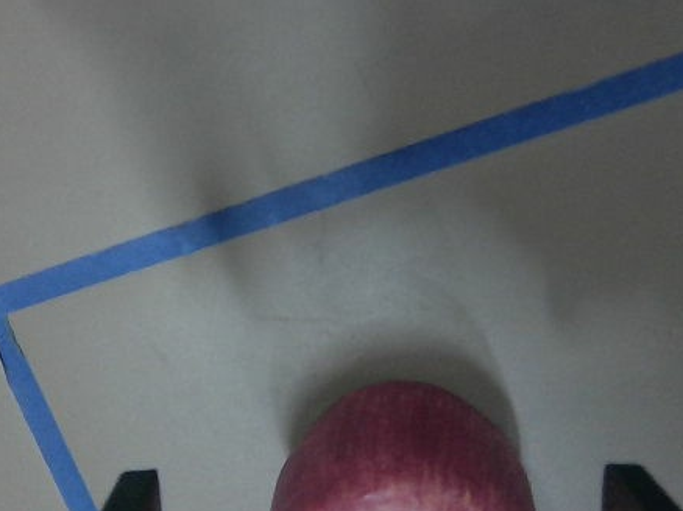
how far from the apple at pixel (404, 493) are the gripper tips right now about 0.6 centimeters
